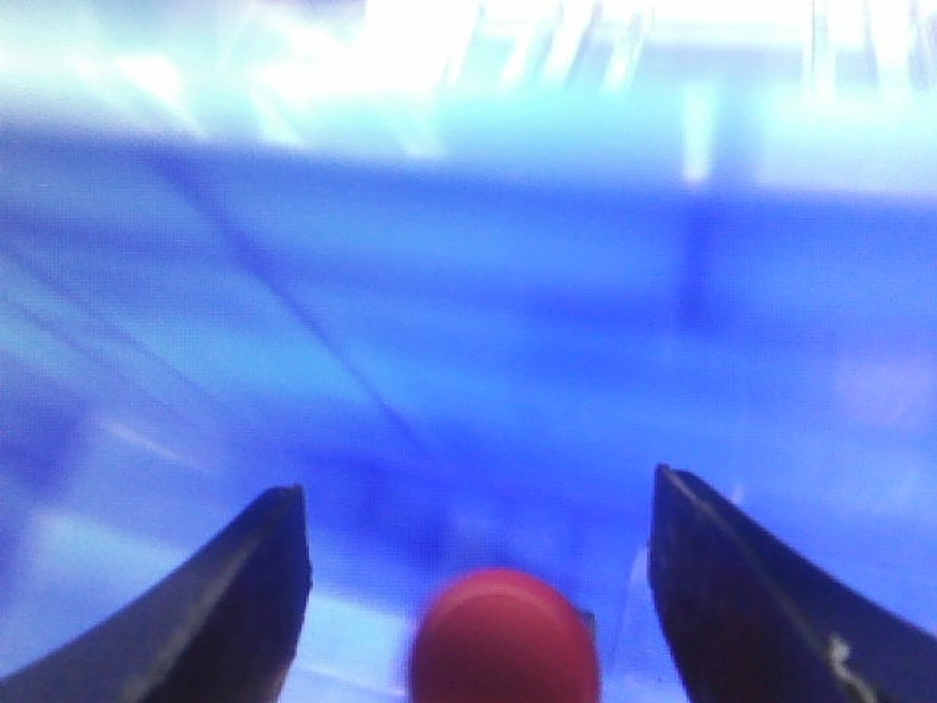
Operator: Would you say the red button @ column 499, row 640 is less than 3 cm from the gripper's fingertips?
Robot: No.
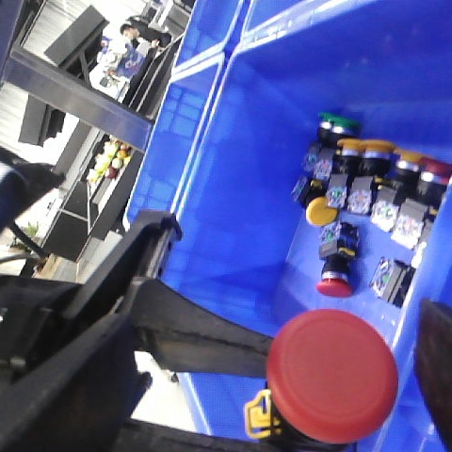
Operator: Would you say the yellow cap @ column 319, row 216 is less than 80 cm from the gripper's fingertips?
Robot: Yes.
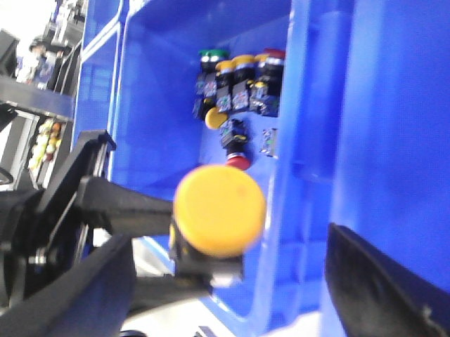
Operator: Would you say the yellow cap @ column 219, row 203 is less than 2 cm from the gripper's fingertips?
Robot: No.
